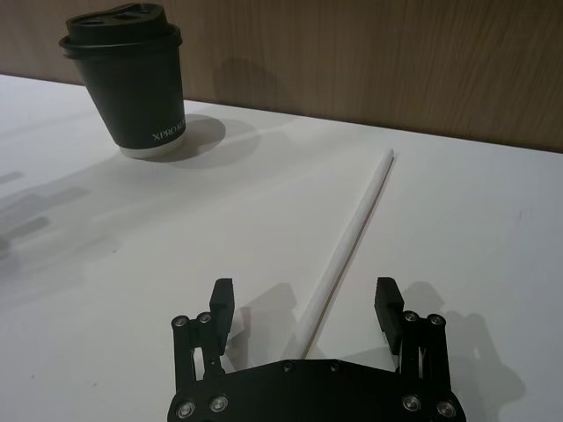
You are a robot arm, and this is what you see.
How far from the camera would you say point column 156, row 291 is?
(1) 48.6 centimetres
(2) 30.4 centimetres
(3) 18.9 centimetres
3
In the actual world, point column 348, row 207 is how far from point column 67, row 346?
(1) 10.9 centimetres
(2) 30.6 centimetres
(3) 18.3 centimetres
3
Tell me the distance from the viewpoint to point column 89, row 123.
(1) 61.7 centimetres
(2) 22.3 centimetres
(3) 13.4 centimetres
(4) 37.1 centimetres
4
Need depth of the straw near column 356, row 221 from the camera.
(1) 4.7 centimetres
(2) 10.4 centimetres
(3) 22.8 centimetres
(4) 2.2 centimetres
3
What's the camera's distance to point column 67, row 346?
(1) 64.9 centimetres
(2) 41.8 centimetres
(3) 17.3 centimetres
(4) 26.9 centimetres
3
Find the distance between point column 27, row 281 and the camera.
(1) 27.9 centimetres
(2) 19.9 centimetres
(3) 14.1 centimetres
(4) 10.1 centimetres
2
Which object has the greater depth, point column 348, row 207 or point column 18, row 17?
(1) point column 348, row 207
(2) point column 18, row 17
2
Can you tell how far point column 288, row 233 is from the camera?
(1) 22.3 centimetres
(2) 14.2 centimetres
1
